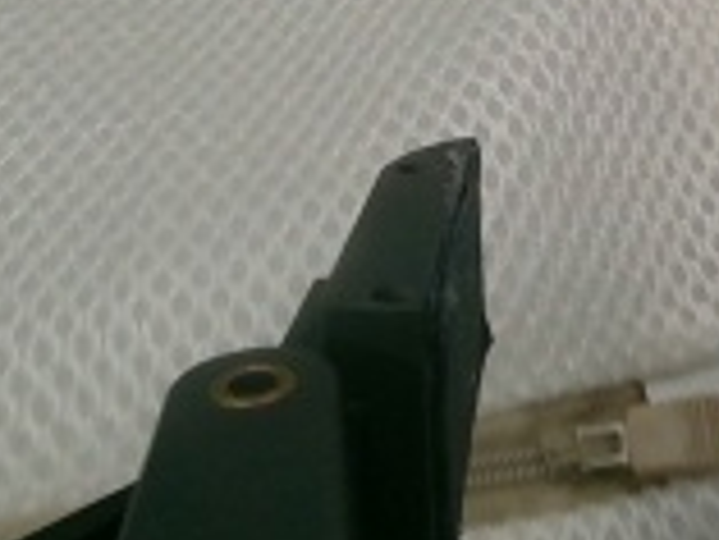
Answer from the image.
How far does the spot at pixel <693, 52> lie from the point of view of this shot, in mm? around 163 mm
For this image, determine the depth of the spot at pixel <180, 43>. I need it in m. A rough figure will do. around 0.20 m
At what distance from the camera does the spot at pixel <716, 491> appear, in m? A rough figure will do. around 0.12 m
